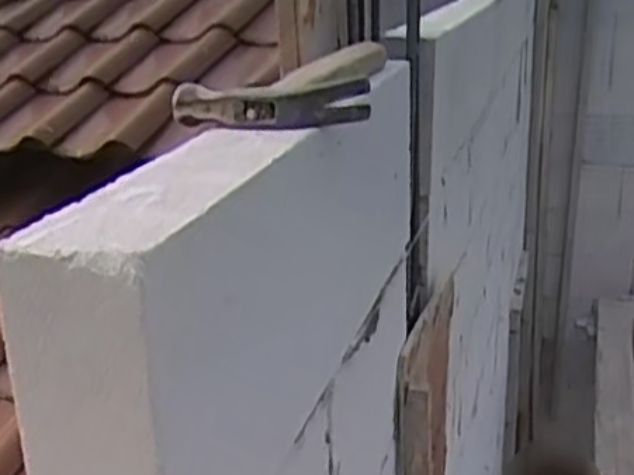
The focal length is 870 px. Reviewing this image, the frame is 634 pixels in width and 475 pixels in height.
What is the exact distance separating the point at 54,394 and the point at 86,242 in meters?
0.075

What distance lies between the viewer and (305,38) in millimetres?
902

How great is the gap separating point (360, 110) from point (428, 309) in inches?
19.37

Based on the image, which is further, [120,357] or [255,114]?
[255,114]

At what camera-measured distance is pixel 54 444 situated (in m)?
0.406

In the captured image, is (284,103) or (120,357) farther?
(284,103)

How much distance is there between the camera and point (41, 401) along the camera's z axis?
1.308 ft

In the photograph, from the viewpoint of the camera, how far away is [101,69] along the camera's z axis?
2.701 metres

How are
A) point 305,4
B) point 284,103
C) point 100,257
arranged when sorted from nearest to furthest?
1. point 100,257
2. point 284,103
3. point 305,4

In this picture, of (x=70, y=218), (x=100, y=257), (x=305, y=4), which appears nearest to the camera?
(x=100, y=257)

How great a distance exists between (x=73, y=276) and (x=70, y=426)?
0.255 feet

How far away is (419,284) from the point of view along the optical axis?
109.0 cm

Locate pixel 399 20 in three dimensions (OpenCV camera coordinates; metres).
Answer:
(0.106, -0.277, 1.106)

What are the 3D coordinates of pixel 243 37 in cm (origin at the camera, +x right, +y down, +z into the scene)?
(-24.6, -67.3, 290.7)

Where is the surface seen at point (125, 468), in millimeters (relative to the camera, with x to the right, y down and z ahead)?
(-89, 107, 401)

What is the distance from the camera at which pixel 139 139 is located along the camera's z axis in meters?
2.242

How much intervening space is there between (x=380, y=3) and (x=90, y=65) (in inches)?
76.29

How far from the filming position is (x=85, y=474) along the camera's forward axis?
0.407m

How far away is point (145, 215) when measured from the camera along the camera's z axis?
416 millimetres

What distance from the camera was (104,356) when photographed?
0.381 m

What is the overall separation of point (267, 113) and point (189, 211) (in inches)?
7.93

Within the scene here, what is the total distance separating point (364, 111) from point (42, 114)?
194.7 cm
